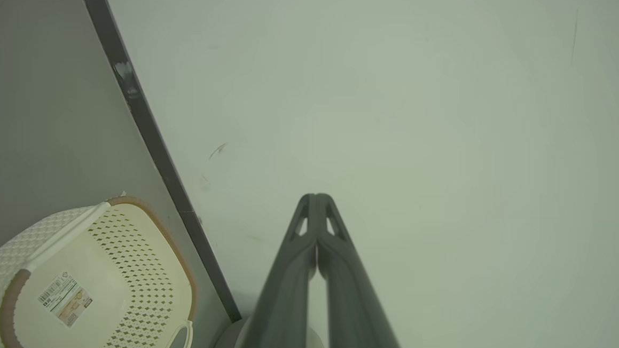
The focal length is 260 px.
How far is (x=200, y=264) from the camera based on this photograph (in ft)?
2.373

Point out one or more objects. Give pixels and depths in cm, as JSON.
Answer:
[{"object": "basket", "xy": [86, 278], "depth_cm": 43.8}]

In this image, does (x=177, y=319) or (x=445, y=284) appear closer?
(x=177, y=319)

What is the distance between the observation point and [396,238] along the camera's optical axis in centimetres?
60.0

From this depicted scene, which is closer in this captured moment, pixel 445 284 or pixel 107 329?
pixel 107 329

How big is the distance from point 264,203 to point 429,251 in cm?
40.0

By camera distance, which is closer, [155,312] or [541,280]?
[155,312]

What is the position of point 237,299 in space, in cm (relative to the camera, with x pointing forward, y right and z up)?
(83.7, -22.6, -39.4)

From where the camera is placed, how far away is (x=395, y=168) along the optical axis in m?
0.511

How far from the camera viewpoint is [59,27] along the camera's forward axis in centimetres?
40.6

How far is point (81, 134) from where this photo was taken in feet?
1.462

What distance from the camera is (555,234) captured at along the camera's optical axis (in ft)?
1.669

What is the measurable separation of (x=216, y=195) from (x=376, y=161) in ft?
1.244

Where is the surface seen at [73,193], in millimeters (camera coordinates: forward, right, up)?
(431, -389, -32)

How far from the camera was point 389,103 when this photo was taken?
1.470 ft

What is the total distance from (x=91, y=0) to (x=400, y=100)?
0.565 m

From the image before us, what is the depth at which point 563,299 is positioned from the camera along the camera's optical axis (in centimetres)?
59.3

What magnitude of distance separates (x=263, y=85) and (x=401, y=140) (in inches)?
10.76
